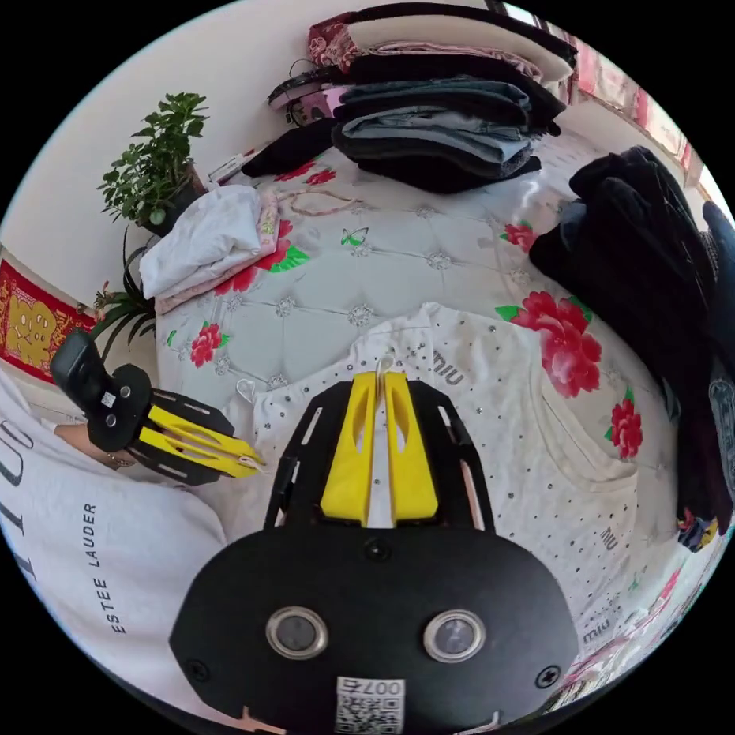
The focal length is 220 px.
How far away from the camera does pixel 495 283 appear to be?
303 millimetres

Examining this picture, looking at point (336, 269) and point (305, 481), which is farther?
point (336, 269)

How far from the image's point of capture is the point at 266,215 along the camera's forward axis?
419 millimetres

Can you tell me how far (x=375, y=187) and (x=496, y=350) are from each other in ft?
1.580

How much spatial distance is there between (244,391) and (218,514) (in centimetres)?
20.5

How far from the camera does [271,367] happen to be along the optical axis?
0.323m

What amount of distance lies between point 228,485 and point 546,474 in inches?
17.35

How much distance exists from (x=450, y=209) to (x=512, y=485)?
0.497 metres

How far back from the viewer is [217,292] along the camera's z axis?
41.9cm

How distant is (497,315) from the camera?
28.5 cm

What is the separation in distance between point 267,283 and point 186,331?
0.233m

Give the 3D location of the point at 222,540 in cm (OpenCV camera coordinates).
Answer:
(-23.1, 26.7, 23.8)

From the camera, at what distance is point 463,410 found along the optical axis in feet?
0.805

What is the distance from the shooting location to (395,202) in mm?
407

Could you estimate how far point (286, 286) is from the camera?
0.371 metres

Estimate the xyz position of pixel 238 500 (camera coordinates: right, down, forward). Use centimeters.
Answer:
(-19.0, 19.3, 25.8)

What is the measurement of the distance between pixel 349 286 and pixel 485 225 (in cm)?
29.9

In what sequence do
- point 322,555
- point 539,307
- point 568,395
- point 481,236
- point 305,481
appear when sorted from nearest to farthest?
point 322,555, point 305,481, point 568,395, point 539,307, point 481,236

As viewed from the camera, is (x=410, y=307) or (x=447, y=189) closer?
(x=410, y=307)

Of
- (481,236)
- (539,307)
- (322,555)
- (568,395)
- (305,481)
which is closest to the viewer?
(322,555)

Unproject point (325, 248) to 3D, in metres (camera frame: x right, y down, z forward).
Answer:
(-0.080, -0.227, 0.387)

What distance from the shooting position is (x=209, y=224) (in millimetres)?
338

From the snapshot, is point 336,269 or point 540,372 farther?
point 336,269
